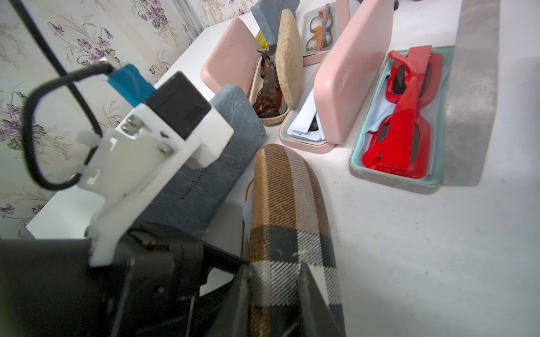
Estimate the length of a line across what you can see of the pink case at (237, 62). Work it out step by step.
Actual size ≈ 6.6 cm
Endpoints: (215, 48), (254, 73)
Apparent size = √((254 − 215)² + (73 − 48)²) = 46 px
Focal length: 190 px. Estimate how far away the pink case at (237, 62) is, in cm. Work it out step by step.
Distance = focal length × actual size ÷ apparent size = 190 × 6.6 ÷ 46 = 27.3 cm
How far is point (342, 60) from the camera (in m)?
0.14
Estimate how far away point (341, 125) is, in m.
0.17
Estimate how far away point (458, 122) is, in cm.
9.3
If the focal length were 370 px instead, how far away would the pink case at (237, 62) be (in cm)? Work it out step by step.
Distance = focal length × actual size ÷ apparent size = 370 × 6.6 ÷ 46 = 53.1 cm
